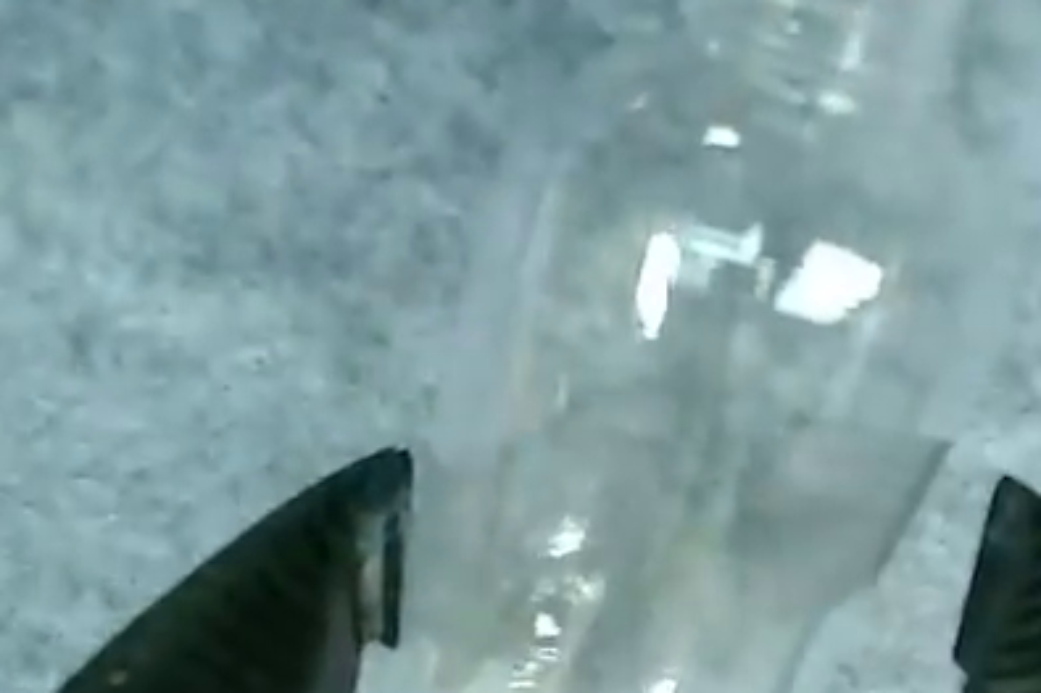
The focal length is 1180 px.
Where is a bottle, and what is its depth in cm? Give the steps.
Position in the image: (728, 320)
Edges: (464, 331), (936, 463)
Apparent size = √((936 − 464)² + (463 − 331)²) = 490 px
True size ≈ 5.1 cm
Distance from the camera = focal length × true size ÷ apparent size = 1180 × 5.1 ÷ 490 = 12.3 cm
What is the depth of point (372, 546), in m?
0.108
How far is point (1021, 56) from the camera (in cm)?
10.5
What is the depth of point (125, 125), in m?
0.118
